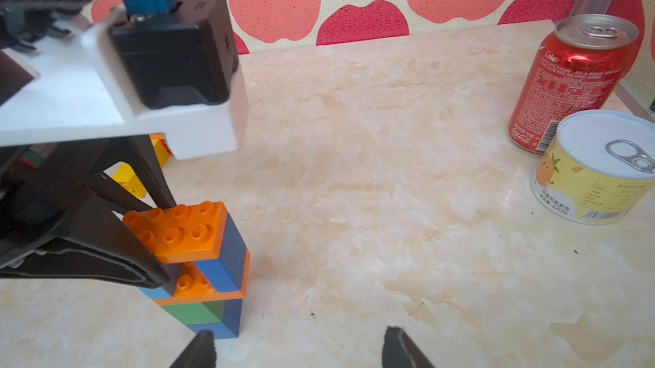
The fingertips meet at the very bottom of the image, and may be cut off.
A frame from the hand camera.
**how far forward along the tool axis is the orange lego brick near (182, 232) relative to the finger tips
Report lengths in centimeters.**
Around 7 centimeters forward.

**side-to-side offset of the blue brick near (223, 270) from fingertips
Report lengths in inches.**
That's 2 inches left.

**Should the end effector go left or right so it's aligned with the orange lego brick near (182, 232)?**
Pretty sure it's left.

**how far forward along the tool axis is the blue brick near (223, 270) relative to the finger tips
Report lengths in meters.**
About 0.07 meters along the axis.

